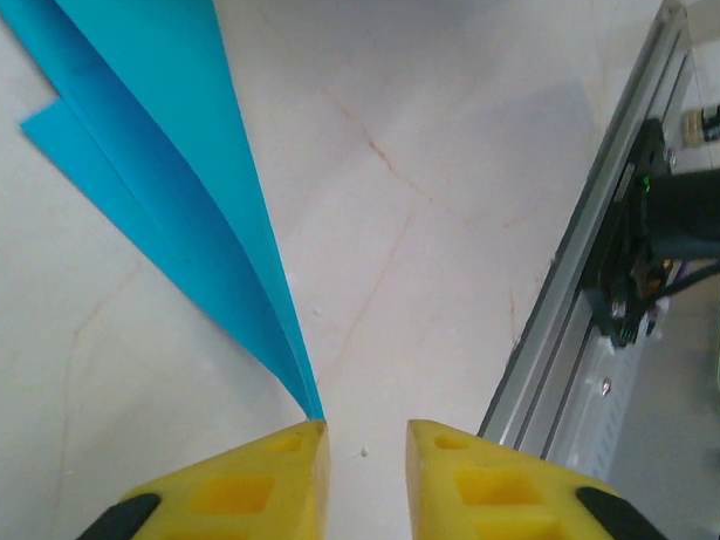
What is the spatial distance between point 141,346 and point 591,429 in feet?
0.909

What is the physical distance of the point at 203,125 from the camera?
0.111 m

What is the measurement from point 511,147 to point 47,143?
0.629 feet

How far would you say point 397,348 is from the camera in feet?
0.537

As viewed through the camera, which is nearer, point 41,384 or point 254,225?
point 41,384

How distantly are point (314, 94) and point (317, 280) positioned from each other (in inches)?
2.23

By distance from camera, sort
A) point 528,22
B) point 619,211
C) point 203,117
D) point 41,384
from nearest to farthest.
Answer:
point 41,384
point 203,117
point 528,22
point 619,211

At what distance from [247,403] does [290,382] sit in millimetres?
13

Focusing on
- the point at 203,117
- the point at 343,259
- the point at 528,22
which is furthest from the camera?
the point at 528,22

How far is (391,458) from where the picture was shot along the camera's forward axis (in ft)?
0.527

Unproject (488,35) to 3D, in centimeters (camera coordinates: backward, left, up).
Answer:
(-21.1, -5.9, 10.8)

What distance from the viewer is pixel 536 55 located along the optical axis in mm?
244

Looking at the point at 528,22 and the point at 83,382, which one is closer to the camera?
the point at 83,382

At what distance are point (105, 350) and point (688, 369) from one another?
554 millimetres

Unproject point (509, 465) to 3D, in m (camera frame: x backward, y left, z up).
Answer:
(-0.071, -0.023, -0.030)

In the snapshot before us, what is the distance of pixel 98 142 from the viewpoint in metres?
0.097

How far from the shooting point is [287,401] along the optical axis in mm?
131

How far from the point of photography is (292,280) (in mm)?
133

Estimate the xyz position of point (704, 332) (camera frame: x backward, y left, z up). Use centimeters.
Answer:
(-53.4, -40.4, -7.3)

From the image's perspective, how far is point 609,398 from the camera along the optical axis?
0.306 meters

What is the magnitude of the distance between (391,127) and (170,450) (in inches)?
4.82

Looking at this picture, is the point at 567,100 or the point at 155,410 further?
the point at 567,100

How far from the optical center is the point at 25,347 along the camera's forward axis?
0.293 ft
